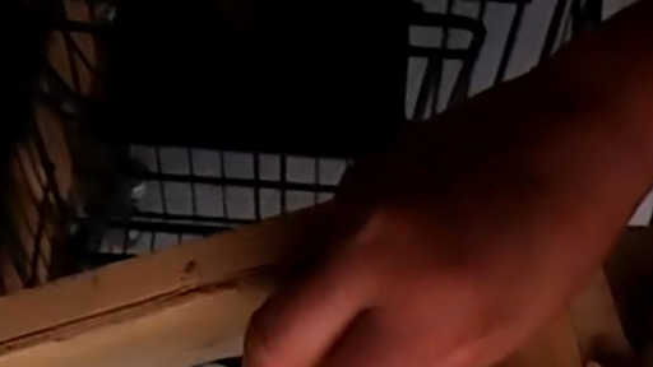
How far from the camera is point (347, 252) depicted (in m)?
0.265

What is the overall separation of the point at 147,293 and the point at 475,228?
0.113 m

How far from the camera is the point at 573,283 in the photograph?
11.01 inches

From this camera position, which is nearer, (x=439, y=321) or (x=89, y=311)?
(x=439, y=321)

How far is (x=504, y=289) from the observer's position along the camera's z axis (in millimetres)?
261

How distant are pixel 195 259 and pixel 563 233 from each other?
118mm

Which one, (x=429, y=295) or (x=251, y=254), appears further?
(x=251, y=254)

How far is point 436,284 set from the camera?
25.3 centimetres

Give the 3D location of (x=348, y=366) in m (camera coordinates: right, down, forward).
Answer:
(0.006, 0.051, 0.264)

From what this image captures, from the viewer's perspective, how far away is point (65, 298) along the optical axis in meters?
0.310

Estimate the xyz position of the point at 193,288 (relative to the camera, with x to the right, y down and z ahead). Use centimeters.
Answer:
(-4.3, 3.4, 31.2)

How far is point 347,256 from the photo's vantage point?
0.264 meters

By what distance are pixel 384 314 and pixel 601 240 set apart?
0.071 m

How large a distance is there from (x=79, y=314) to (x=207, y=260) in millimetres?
44

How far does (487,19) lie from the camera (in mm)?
777

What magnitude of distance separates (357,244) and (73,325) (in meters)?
0.105

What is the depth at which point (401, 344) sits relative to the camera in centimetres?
25.6

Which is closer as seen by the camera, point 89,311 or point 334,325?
point 334,325

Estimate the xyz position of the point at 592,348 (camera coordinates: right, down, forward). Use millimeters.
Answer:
(86, 53, 306)

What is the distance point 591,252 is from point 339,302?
0.076 m

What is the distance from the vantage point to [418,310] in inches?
9.97
